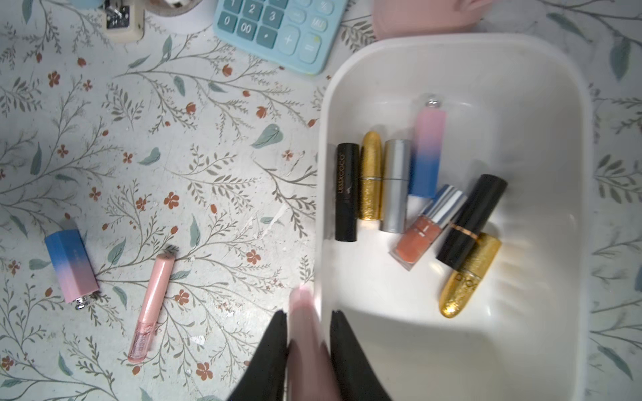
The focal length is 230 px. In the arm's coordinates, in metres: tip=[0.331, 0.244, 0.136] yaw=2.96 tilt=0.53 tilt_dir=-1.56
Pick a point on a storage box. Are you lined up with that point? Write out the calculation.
Storage box: pixel (570, 114)
Going straight down, the gripper lands at: (312, 324)
Offset right in the image ≈ 0.160 m
Offset up in the image ≈ 0.105 m
Image right, in the arm's axes = (cos(yaw), sin(yaw)) = (cos(2.96), sin(2.96)) = (-0.984, 0.181)
Image up, in the arm's axes = (-sin(yaw), cos(yaw)) = (-0.181, -0.984)
Move = offset right × image right + offset up × image up = 0.160 × (-0.984, 0.181) + 0.105 × (-0.181, -0.984) = (-0.176, -0.074) m
Target = tip + move = (0.331, 0.244) + (-0.176, -0.074) = (0.155, 0.170) m
Length of the move = √((-0.176)² + (-0.074)²) = 0.191 m
Lined up (within 0.02 m)? 0.191 ≥ 0.02, so no
